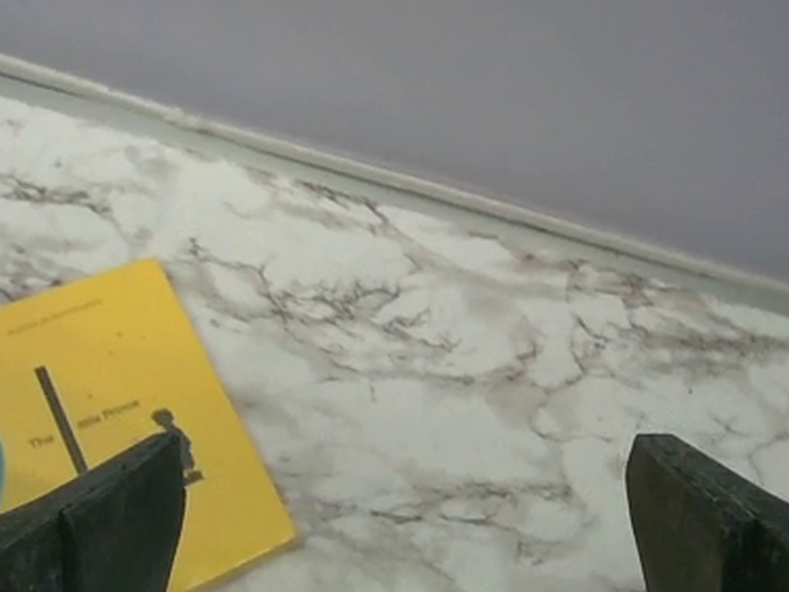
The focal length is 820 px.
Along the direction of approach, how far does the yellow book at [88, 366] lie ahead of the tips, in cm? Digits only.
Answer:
22.6
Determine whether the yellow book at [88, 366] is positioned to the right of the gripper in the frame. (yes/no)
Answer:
no
